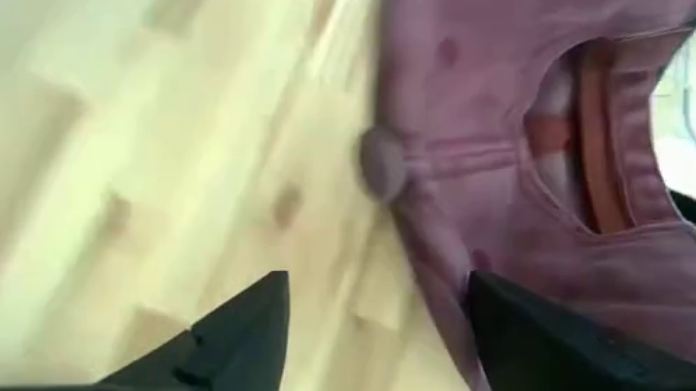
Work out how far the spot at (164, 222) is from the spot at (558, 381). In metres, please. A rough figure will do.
0.28m
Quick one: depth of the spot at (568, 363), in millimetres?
68mm
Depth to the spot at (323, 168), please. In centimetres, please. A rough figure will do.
34cm
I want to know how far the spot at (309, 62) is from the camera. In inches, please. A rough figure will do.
14in
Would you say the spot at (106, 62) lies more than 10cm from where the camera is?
yep
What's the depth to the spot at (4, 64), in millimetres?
296mm
